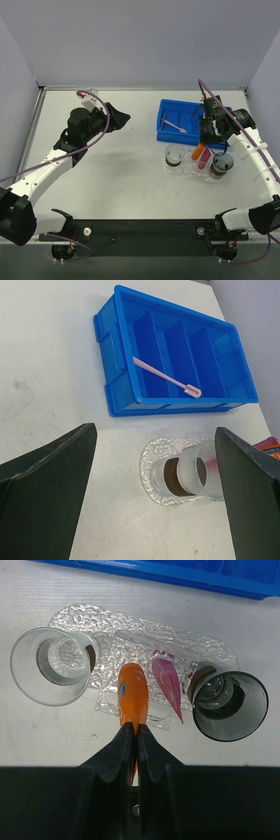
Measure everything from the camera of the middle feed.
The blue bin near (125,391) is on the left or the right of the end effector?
Left for the blue bin near (125,391).
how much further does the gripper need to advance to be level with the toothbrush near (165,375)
Around 9.3in to go.
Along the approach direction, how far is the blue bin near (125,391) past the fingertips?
About 7.1in along the axis.
